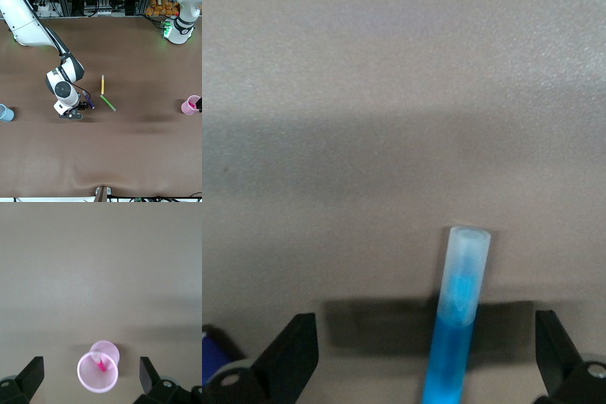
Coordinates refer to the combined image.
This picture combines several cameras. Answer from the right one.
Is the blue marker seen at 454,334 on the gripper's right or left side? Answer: right
